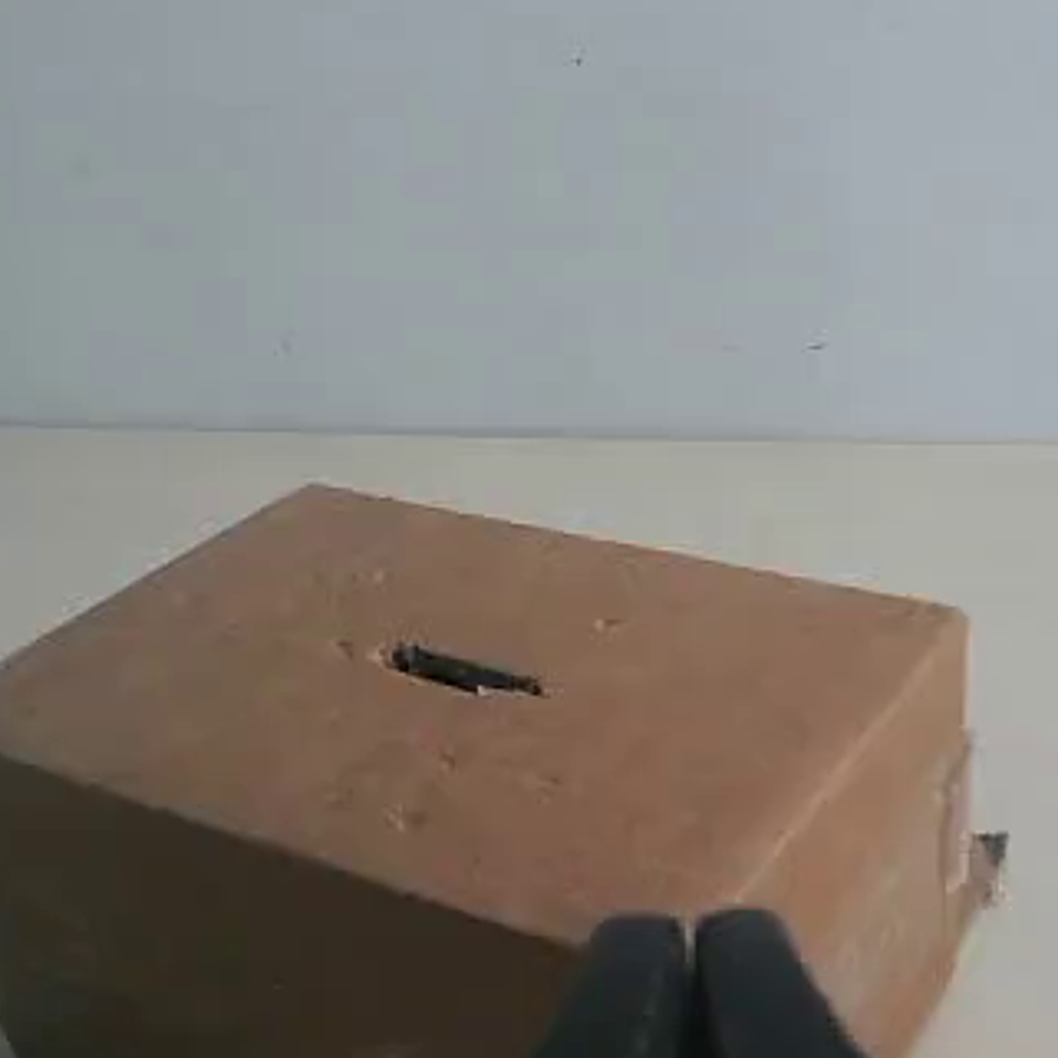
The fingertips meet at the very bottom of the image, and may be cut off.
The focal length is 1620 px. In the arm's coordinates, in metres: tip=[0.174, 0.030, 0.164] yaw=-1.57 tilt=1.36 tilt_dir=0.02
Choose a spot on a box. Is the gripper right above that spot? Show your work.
Box: at (278, 848)
Where the gripper would land: below the picture
Error right in the picture ≈ -0.079 m
Error up in the picture ≈ 0.144 m
Picture right, in the arm's axes = (cos(yaw), sin(yaw)) = (cos(-1.57), sin(-1.57)) = (0.001, -1.000)
Picture up, in the arm's axes = (-sin(yaw), cos(yaw)) = (1.000, 0.001)
Move = error right * picture right + error up * picture up = -0.079 * (0.001, -1.000) + 0.144 * (1.000, 0.001) = (0.144, 0.079) m
Goal = tip + move = (0.174, 0.030) + (0.144, 0.079) = (0.318, 0.109) m
Distance to move = sqrt(0.144^2 + 0.079^2) = 0.164 m
Lined up (within 0.02 m)? 0.164 >= 0.02, so no
